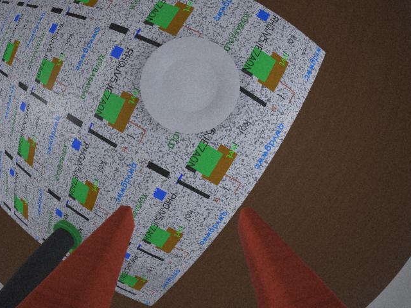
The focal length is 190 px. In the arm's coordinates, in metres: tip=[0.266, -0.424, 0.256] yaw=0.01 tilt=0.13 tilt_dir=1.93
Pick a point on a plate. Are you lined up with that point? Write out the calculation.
Plate: at (189, 85)
Where the gripper would land: (193, 144)
Offset right in the image ≈ -0.009 m
Offset up in the image ≈ 0.111 m
Image right, in the arm's axes = (cos(yaw), sin(yaw)) = (cos(0.01), sin(0.01)) = (1.000, 0.010)
Image up, in the arm's axes = (-sin(yaw), cos(yaw)) = (-0.010, 1.000)
Move = offset right · image right + offset up · image up = -0.009 · (1.000, 0.010) + 0.111 · (-0.010, 1.000) = (-0.010, 0.111) m
Target = tip + move = (0.266, -0.424) + (-0.010, 0.111) = (0.256, -0.313) m
Distance to move = √((-0.010)² + 0.111²) = 0.111 m
Lined up (within 0.02 m)? 0.111 ≥ 0.02, so no
